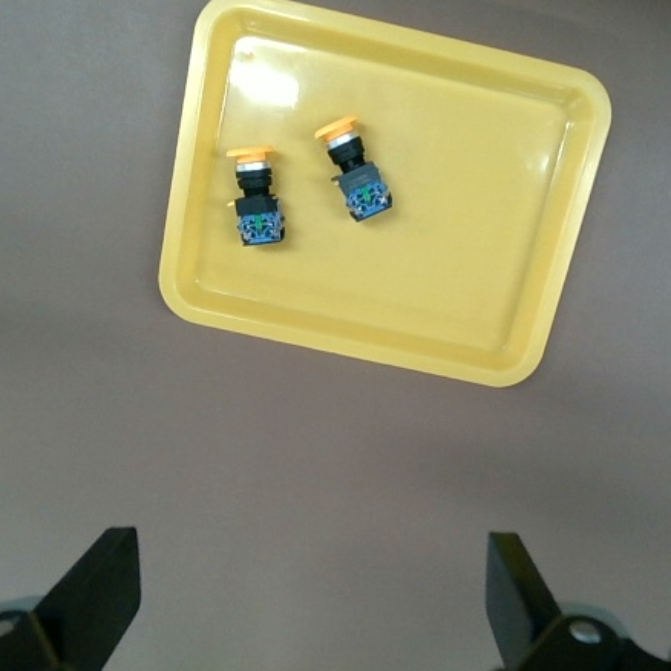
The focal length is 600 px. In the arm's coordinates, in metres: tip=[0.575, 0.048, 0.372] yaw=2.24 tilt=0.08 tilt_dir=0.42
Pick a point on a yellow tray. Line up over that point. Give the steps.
Yellow tray: pixel (484, 138)
Spot straight below the gripper: (349, 314)
Gap right in the picture ≈ 0.115 m
Gap up in the picture ≈ 0.150 m
Picture right, in the arm's axes = (cos(yaw), sin(yaw)) = (cos(2.24), sin(2.24)) = (-0.620, 0.784)
Picture up, in the arm's axes = (-sin(yaw), cos(yaw)) = (-0.784, -0.620)
Move = gap right × picture right + gap up × picture up = 0.115 × (-0.620, 0.784) + 0.150 × (-0.784, -0.620) = (-0.189, -0.003) m
Target = tip + move = (0.575, 0.048) + (-0.189, -0.003) = (0.386, 0.045) m
Distance to move = √((-0.189)² + (-0.003)²) = 0.189 m
Already lined up (within 0.02 m)? 0.189 ≥ 0.02, so no
